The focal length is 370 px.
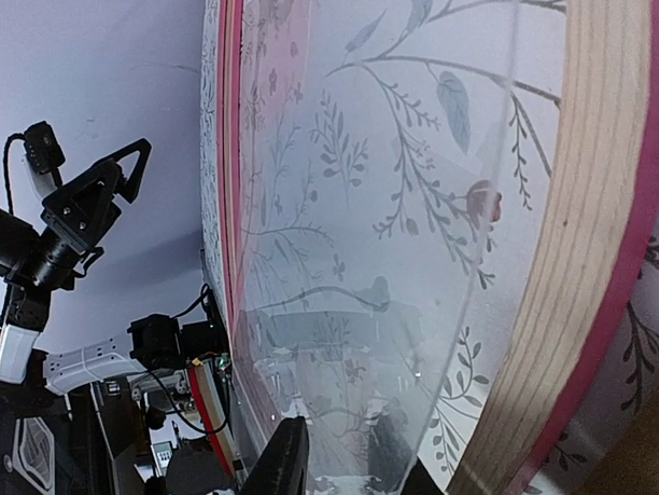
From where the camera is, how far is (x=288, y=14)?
0.589 ft

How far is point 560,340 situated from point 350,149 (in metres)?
0.10

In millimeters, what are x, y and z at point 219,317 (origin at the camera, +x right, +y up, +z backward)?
(-187, -119, -596)

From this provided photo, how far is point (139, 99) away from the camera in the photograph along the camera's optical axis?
54.2cm

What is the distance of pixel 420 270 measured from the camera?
0.369 feet

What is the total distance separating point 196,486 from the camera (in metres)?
2.33

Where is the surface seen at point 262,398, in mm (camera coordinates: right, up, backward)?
(-74, -167, -378)

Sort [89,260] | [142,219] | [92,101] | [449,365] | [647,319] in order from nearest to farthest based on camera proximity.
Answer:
1. [647,319]
2. [449,365]
3. [89,260]
4. [92,101]
5. [142,219]

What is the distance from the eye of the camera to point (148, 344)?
20.60 inches

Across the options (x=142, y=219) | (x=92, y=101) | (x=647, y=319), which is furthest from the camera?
(x=142, y=219)

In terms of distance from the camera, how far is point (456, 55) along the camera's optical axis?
84 millimetres

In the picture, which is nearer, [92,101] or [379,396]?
[379,396]

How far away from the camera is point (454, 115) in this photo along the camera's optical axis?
9.0 cm

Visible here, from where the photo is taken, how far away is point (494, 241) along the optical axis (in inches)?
3.32

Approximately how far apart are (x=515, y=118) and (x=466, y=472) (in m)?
0.10

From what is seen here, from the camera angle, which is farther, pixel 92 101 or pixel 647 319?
pixel 92 101

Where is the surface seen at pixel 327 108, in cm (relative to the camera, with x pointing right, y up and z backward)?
(-0.1, 6.1, -15.3)

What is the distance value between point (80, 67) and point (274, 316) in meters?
0.55

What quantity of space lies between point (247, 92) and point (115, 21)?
42.2cm

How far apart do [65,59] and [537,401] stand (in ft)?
2.32

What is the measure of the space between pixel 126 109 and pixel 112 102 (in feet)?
0.09

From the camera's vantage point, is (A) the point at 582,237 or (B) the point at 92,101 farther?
(B) the point at 92,101

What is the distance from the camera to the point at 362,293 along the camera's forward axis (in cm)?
14.9
